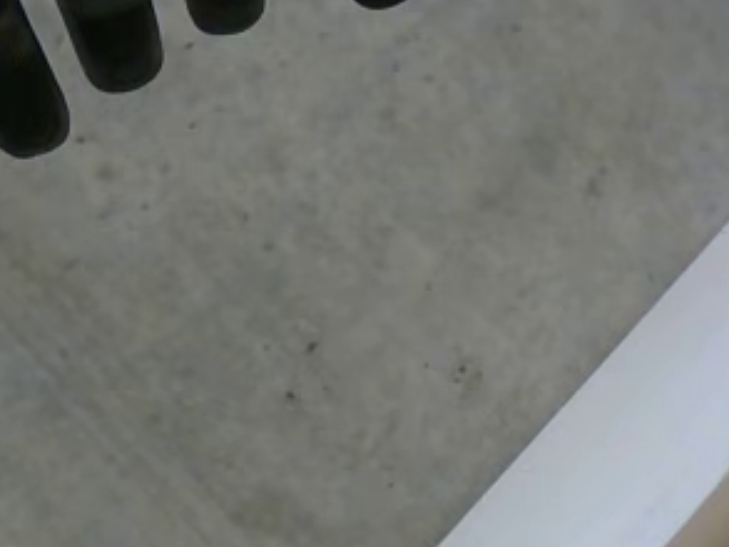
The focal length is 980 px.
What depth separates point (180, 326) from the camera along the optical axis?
2.229 ft

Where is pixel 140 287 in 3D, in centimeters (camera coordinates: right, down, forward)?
(-15.3, 1.0, 67.8)

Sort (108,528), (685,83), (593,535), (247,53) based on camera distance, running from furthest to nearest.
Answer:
(685,83) → (247,53) → (108,528) → (593,535)

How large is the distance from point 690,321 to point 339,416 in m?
0.258

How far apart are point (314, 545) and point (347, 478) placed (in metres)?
0.052

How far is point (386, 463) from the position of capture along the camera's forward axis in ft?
2.298

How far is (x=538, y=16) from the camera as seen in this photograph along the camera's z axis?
2.768 ft

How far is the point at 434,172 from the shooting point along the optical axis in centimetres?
77.3

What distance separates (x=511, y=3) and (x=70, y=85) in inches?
14.49

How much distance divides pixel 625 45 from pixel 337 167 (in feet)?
0.987

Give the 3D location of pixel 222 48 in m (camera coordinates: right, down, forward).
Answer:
(-0.104, -0.165, 0.743)

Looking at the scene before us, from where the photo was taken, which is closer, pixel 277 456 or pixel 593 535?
pixel 593 535

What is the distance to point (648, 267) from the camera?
816mm

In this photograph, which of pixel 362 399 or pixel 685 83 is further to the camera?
pixel 685 83

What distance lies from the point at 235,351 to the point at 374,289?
0.116 metres

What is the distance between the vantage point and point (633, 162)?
2.749ft

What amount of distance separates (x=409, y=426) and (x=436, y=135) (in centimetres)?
23.3

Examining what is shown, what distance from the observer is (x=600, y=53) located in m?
0.856

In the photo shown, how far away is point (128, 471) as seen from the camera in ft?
2.111

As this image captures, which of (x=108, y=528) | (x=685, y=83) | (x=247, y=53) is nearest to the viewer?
(x=108, y=528)

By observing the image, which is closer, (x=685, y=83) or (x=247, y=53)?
(x=247, y=53)

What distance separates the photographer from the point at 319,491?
680mm

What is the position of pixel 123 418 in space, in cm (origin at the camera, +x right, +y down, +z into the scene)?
(-16.0, 9.8, 65.1)
